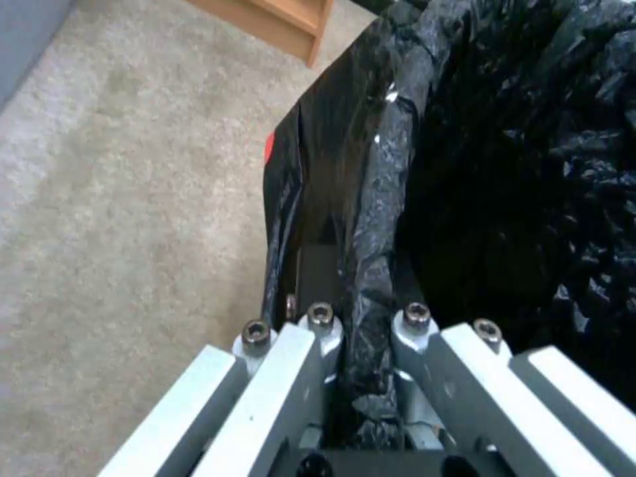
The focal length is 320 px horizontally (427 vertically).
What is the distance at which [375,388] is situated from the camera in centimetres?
8.8

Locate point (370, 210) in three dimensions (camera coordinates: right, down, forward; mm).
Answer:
(16, -6, 103)

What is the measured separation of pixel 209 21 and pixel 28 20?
0.291 meters

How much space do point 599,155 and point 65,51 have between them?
2.084 ft

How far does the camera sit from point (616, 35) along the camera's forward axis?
5.71 inches

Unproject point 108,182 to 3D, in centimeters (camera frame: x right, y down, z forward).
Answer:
(-27.5, -5.4, 41.7)

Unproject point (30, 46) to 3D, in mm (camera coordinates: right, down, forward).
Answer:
(-390, -193, 430)

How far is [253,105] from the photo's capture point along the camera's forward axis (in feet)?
1.904

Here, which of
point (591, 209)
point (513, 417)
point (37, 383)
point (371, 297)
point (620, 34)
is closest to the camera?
point (513, 417)

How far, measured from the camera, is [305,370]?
0.269 ft

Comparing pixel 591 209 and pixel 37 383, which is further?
pixel 37 383

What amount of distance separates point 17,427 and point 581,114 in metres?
0.459

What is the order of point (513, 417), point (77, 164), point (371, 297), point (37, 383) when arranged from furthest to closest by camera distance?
1. point (77, 164)
2. point (37, 383)
3. point (371, 297)
4. point (513, 417)

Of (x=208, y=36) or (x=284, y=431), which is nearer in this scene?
(x=284, y=431)

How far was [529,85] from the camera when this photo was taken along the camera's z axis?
163 mm

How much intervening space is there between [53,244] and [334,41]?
0.649m

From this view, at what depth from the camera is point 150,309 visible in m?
0.372

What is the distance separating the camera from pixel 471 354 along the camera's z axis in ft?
0.254

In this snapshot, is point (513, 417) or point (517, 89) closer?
point (513, 417)

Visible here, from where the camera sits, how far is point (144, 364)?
346mm

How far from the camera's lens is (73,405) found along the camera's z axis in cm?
30.9

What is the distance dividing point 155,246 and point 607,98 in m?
0.431
